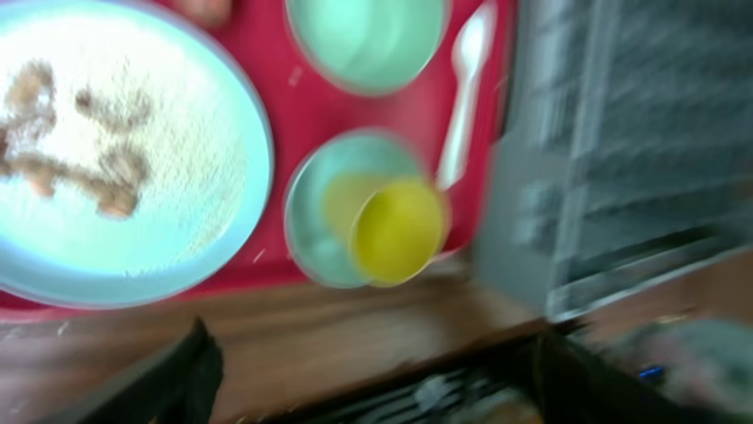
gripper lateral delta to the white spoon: Right: 8.5 centimeters.
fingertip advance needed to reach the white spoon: 30.0 centimeters.
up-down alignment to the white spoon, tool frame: Up: 5.5 centimeters.
